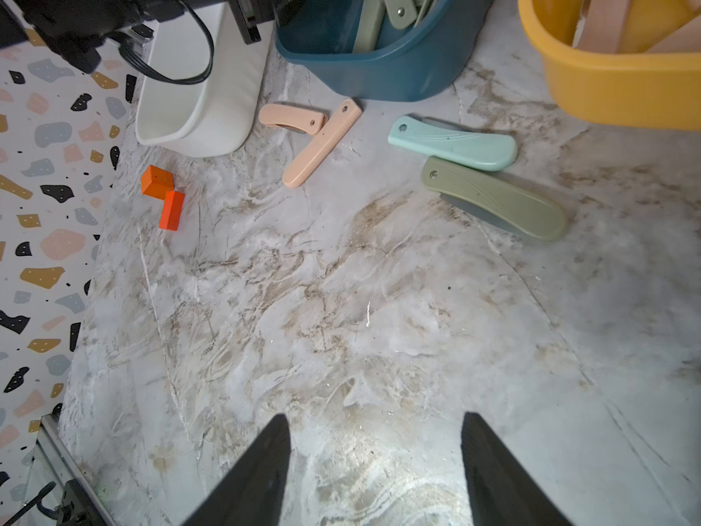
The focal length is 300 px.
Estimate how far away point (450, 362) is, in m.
0.192
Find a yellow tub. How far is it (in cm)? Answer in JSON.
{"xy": [641, 99], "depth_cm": 13.1}
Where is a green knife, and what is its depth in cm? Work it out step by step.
Position in the image: (518, 211)
Edges: (421, 173), (565, 230)
Span in pixels = √((565 − 421)² + (230 − 173)²) = 155 px
Real span ≈ 9.8 cm
Depth = focal length × real span / span in pixels = 300 × 9.8 / 155 = 19.0 cm
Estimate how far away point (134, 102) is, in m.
0.626
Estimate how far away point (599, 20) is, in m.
0.166
